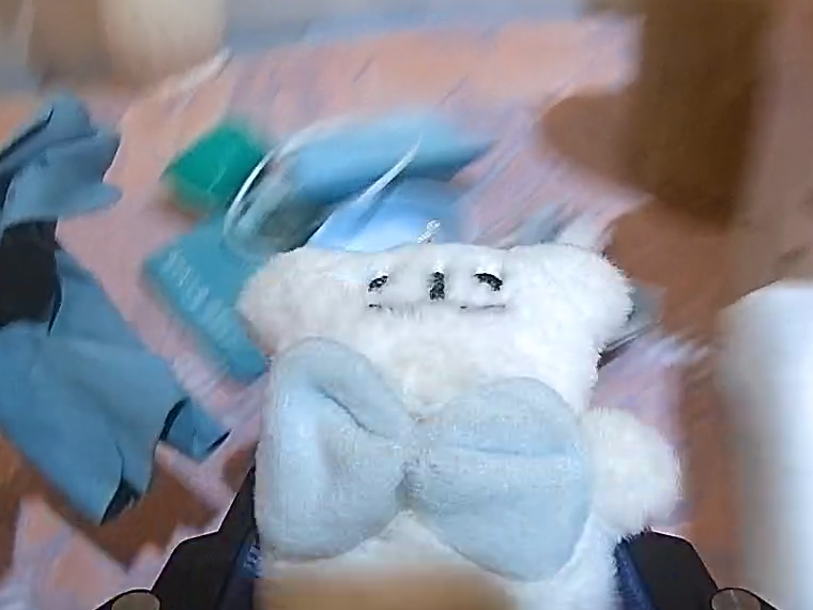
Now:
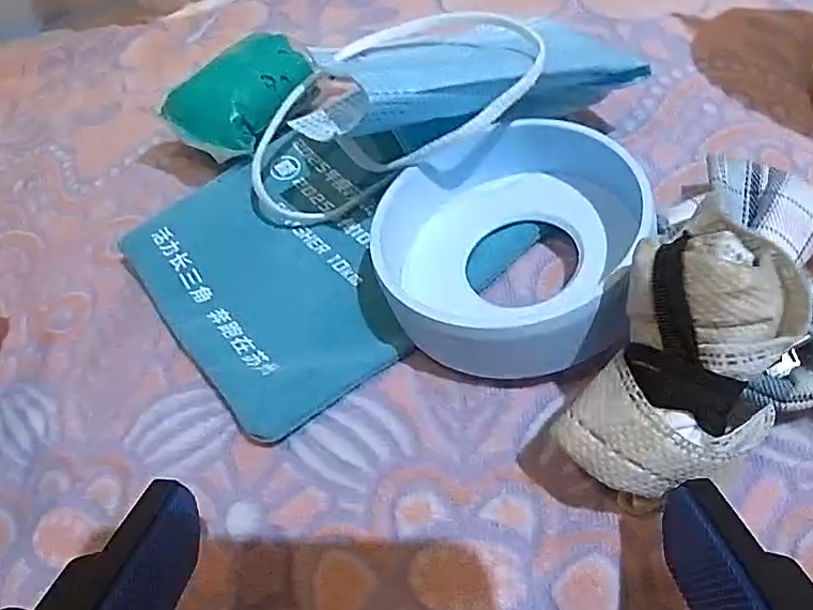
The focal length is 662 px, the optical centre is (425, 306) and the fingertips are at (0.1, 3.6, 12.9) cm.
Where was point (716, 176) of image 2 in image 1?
[526, 216]
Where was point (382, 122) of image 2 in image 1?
[313, 191]
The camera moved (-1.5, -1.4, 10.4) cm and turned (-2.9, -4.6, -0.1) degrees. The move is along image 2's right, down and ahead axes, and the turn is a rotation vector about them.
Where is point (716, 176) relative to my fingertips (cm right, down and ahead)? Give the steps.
In image 1: (526, 216)
Lens distortion: too large to triangulate
Depth ≈ 16.0 cm
Right of the camera ≈ 7.7 cm
Down from the camera ≈ -3.4 cm
From the fingertips = (right, down, depth) - fingertips = (7.7, -3.4, 16.0) - (0.1, 3.6, 12.9) = (7.6, -7.0, 3.1) cm
Between the fingers? no
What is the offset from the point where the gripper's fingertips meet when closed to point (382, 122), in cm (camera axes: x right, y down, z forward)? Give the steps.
In image 1: (313, 191)
Lens distortion: too large to triangulate
Depth ≈ 15.4 cm
Right of the camera = (x - centre x) × depth / focal length = (382 - 425) × 15.4 / 662 = -1.0 cm
Down from the camera = (y - centre y) × depth / focal length = (122 - 306) × 15.4 / 662 = -4.3 cm
From the fingertips = (right, down, depth) - fingertips = (-1.0, -4.3, 15.4) - (0.1, 3.6, 12.9) = (-1.1, -7.9, 2.5) cm
Between the fingers? no
